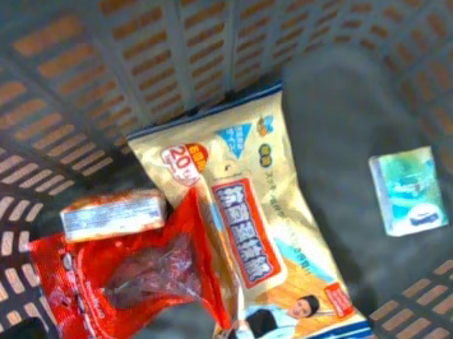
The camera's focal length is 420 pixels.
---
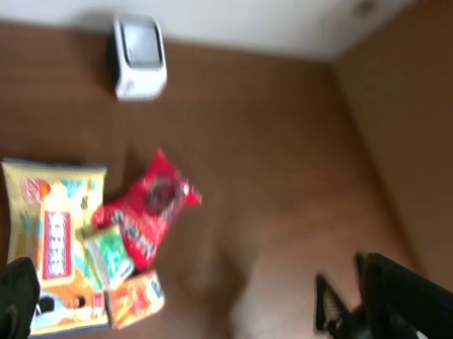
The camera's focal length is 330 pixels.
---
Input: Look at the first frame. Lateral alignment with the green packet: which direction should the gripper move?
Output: Right
